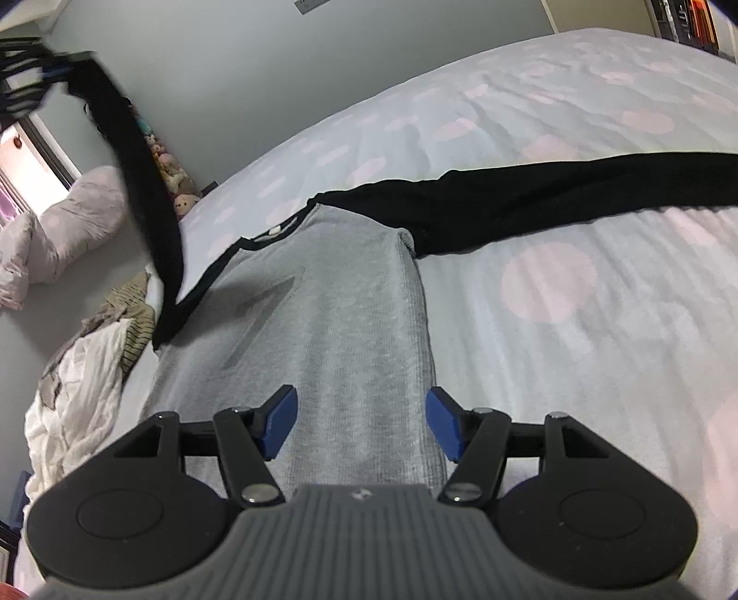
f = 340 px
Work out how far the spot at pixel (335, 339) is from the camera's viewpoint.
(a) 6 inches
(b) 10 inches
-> b
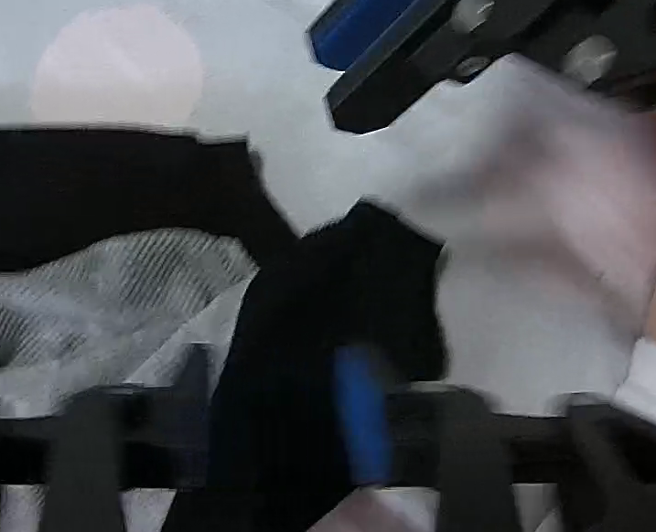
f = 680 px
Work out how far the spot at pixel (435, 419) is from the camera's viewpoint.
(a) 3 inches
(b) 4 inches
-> b
